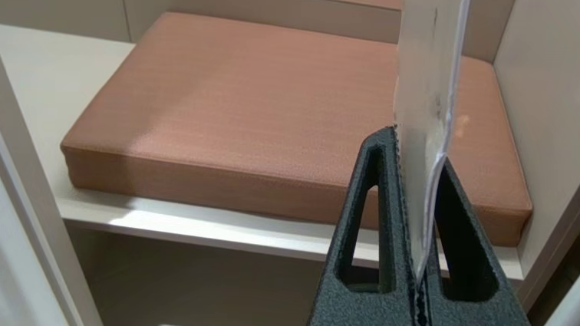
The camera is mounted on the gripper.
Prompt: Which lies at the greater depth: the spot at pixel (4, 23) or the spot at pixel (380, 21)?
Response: the spot at pixel (4, 23)

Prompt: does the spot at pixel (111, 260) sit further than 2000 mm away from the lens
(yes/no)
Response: no

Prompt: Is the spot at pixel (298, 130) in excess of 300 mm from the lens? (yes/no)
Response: yes

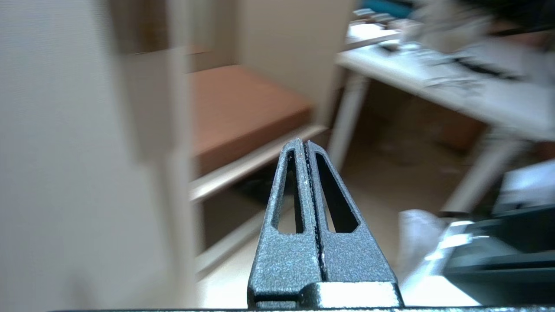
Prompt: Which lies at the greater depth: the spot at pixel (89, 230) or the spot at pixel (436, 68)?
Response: the spot at pixel (436, 68)

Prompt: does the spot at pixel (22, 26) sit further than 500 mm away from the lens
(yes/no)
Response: no

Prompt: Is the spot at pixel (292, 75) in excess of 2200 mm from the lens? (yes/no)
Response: no

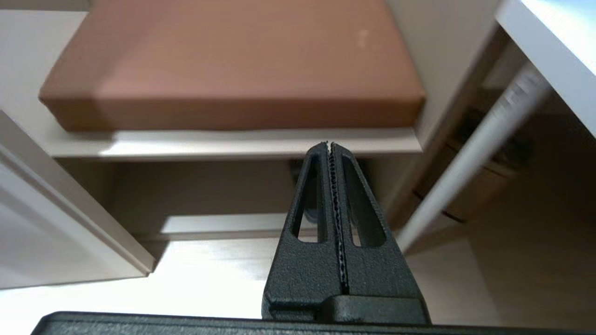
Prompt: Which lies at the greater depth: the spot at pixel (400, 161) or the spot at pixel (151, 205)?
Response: the spot at pixel (151, 205)

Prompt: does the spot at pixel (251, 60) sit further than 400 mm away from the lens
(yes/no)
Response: yes

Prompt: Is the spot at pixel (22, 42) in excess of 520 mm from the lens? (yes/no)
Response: yes

